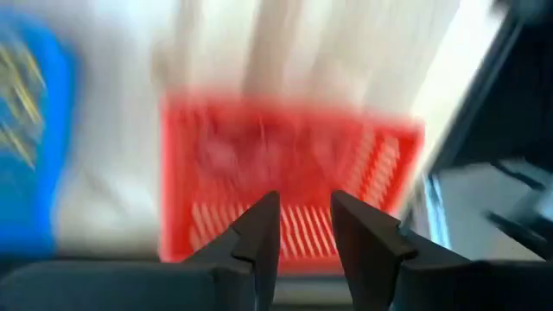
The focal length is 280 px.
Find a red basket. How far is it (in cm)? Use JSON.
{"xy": [246, 149], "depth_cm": 21.2}
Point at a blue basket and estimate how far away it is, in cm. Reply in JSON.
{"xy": [28, 193], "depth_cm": 16.4}
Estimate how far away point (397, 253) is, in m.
0.060
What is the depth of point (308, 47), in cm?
19.0
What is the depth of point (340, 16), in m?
0.186
